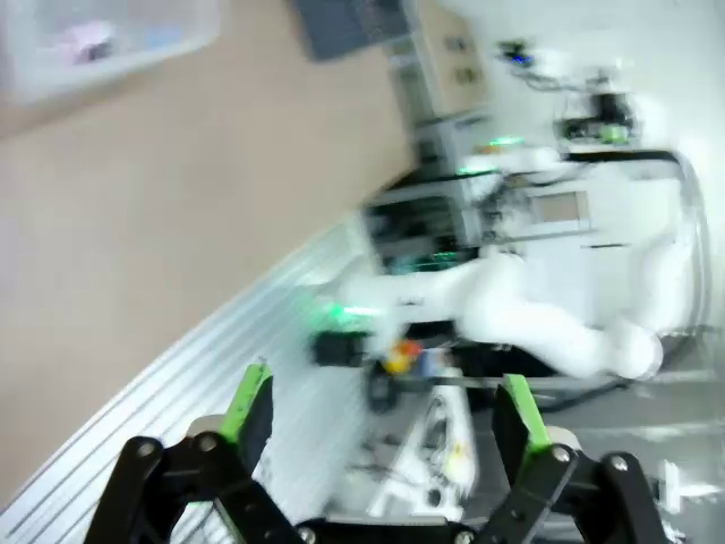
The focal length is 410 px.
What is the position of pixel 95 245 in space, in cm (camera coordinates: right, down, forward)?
(-27.9, -3.4, 36.6)

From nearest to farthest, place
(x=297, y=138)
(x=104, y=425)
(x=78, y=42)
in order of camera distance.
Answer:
(x=78, y=42) → (x=104, y=425) → (x=297, y=138)

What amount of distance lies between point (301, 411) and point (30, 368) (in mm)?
614

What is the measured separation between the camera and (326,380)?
92.6cm

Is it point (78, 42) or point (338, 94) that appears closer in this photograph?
point (78, 42)

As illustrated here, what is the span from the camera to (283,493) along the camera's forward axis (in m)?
0.76

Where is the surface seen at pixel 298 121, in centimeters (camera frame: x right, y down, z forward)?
(-10.8, -26.4, 65.5)

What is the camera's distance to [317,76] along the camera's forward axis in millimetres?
700

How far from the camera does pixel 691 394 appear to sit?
221.1 centimetres

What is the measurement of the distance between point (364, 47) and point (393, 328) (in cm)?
60.5

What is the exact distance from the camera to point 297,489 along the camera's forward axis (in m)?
0.80

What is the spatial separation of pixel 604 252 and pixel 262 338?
8.558ft

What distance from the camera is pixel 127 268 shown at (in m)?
0.40

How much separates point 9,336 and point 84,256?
11.6cm

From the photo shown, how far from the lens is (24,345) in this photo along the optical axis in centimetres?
29.0

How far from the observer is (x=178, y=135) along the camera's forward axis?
0.46m

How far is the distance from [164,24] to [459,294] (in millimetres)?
750

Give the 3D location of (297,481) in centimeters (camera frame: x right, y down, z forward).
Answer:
(-14.0, 43.6, 80.3)

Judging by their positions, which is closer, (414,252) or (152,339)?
(152,339)

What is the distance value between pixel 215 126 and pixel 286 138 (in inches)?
5.63

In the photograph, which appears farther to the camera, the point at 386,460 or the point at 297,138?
the point at 386,460

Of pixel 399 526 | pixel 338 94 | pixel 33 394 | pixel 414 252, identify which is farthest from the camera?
pixel 414 252

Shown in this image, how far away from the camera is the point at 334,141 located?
0.74m
